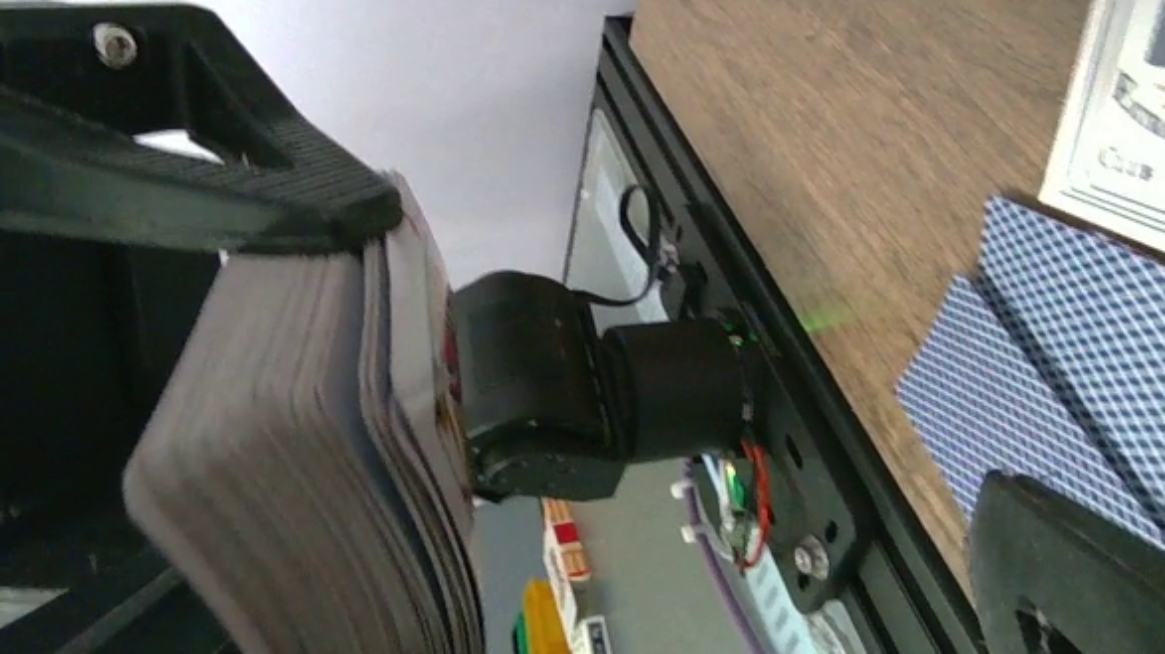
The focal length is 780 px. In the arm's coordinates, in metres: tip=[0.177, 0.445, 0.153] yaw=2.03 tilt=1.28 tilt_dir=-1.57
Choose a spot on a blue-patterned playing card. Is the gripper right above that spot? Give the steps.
Blue-patterned playing card: at (983, 410)
Where the gripper would land: right of the picture
Offset right in the picture ≈ -0.093 m
Offset up in the picture ≈ -0.015 m
Picture right, in the arm's axes = (cos(yaw), sin(yaw)) = (cos(2.03), sin(2.03)) = (-0.443, 0.896)
Picture up, in the arm's axes = (-sin(yaw), cos(yaw)) = (-0.896, -0.443)
Move = offset right · picture right + offset up · picture up = -0.093 · (-0.443, 0.896) + (-0.015) · (-0.896, -0.443) = (0.055, -0.077) m
Target = tip + move = (0.177, 0.445) + (0.055, -0.077) = (0.232, 0.368) m
Distance to move = √(0.055² + (-0.077)²) = 0.095 m
Lined up (within 0.02 m)? 0.095 ≥ 0.02, so no
